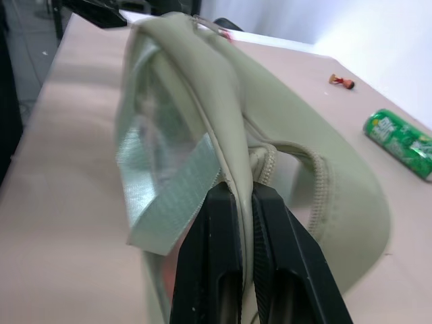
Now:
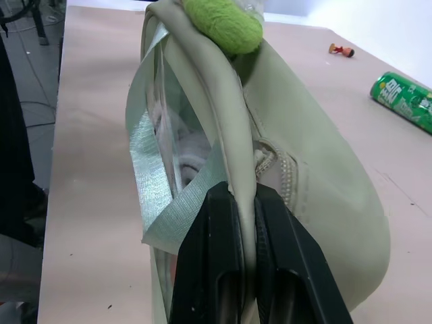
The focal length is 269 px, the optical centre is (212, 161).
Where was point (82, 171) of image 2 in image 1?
[38, 183]
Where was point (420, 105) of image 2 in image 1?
[411, 147]
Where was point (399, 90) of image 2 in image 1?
[391, 128]
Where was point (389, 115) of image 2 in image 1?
[380, 153]
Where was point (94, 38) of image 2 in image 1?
[91, 47]
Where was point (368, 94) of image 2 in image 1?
[362, 129]
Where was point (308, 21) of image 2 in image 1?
[314, 49]
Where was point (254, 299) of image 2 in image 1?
on the gripper
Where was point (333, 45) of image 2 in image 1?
[333, 76]
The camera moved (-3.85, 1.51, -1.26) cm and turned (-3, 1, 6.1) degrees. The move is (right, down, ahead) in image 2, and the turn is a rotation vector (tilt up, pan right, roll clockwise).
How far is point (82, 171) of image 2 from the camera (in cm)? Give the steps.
Match in image 1: (38, 183)
Lens distortion: small
Corrected for the turn = (38, 183) rotated by (3, -1, -6.1) degrees = (35, 188)
Parallax in x = 35 - 82 = -47 px
Pixels from centre = 35 - 212 = -177 px
Depth = (focal length × move right - pixels from centre × move ahead) / parallax = (269 × (-3.85) - (-177) × (-1.26)) / (-47) = (-1035.65 - 223.02) / (-47) = -1258.67 / (-47) = 26.8 cm
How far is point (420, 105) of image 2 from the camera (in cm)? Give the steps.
Match in image 1: (411, 147)
Lens distortion: small
Corrected for the turn = (411, 147) rotated by (3, -1, -6.1) degrees = (402, 112)
Parallax in x = 402 - 420 = -18 px
Pixels from centre = 402 - 212 = 190 px
Depth = (focal length × move right - pixels from centre × move ahead) / parallax = (269 × (-3.85) - 190 × (-1.26)) / (-18) = (-1035.65 - (-239.4)) / (-18) = -796.25 / (-18) = 44.2 cm
